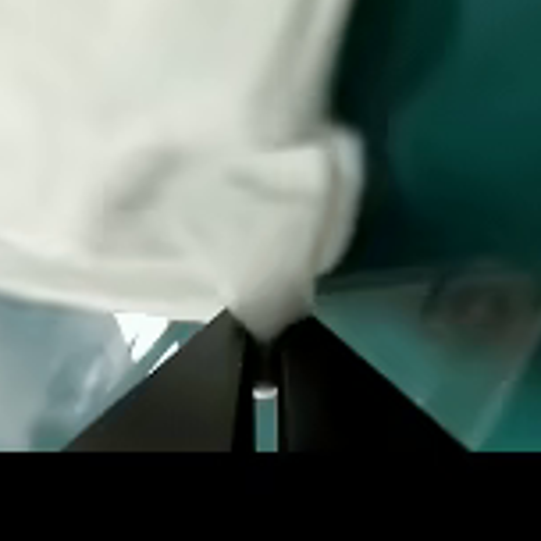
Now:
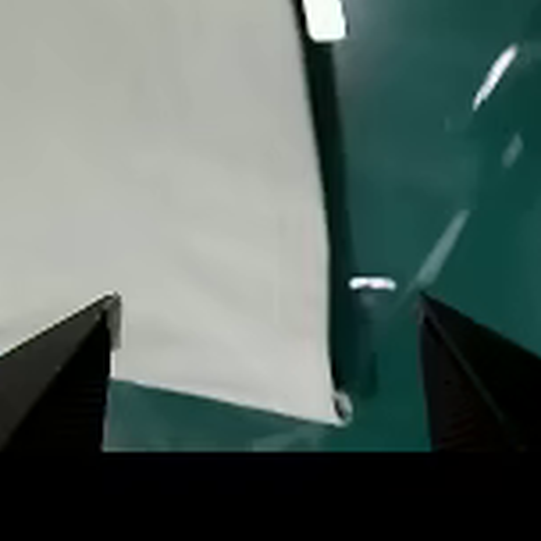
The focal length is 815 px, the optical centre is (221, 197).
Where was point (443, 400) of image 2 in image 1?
on the gripper
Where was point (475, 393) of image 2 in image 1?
on the gripper
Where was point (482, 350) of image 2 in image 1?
on the gripper
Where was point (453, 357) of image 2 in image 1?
on the gripper
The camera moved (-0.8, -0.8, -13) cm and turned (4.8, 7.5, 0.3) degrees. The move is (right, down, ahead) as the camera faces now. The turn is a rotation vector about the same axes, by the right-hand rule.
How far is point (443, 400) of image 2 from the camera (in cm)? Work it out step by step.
In image 1: it moves with the camera, so can't triangulate
Estimated depth ≈ 14.8 cm
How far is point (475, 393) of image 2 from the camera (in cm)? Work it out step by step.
In image 1: it moves with the camera, so can't triangulate
Estimated depth ≈ 13.1 cm
